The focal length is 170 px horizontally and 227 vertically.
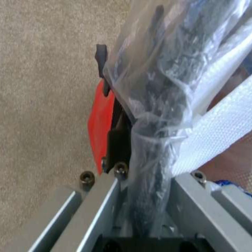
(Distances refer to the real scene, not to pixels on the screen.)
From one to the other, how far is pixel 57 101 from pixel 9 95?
10.3 centimetres

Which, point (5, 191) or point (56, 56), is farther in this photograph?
point (56, 56)

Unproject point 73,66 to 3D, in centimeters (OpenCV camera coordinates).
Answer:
(-13.1, -11.2, 42.1)

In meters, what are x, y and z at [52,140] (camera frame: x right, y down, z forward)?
(-0.167, 0.025, 0.379)

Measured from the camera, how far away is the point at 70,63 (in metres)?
0.42

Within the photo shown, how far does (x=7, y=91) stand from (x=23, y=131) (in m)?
0.07

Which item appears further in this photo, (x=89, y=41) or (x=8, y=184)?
(x=89, y=41)

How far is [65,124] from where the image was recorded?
39.4 centimetres

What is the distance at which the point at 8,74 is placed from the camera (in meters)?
0.36

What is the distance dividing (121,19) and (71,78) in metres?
0.20

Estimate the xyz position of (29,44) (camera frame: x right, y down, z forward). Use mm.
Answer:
(-229, -145, 387)

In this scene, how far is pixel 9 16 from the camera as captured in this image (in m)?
0.38

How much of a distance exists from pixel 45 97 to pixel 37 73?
0.05m

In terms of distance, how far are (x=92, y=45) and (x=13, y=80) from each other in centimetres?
20.2

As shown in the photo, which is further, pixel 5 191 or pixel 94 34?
pixel 94 34

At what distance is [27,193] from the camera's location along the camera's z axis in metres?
0.35

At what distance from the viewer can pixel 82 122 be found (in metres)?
0.41

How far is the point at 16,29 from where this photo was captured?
1.251 feet

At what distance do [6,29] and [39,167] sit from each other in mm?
250

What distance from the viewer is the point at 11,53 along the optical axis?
369 millimetres

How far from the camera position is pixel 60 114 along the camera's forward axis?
15.47 inches
